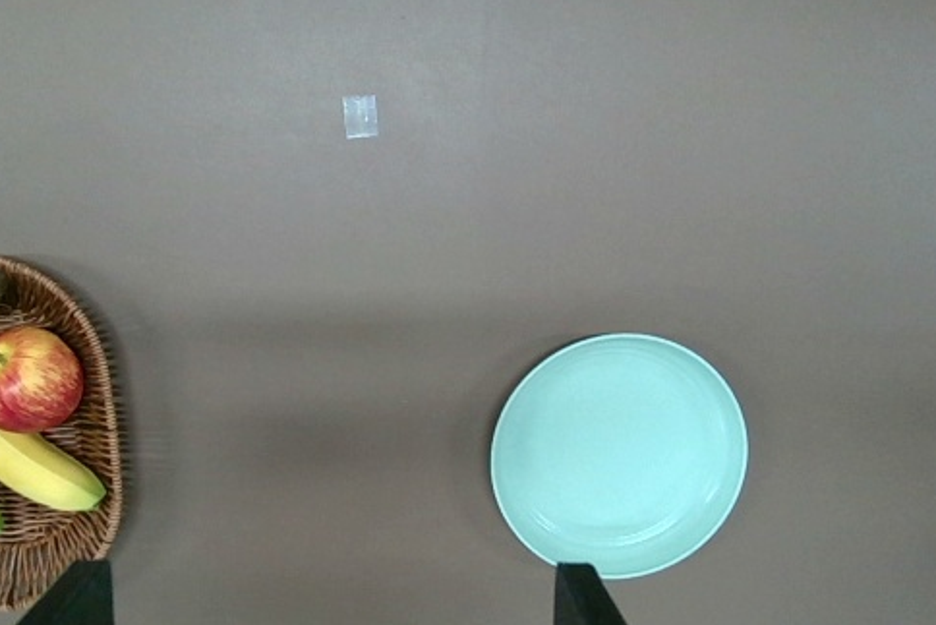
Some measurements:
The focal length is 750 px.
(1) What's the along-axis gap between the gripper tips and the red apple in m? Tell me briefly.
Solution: 0.343 m in the pointing direction.
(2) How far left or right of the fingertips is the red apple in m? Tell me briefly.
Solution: Maybe 0.237 m left.
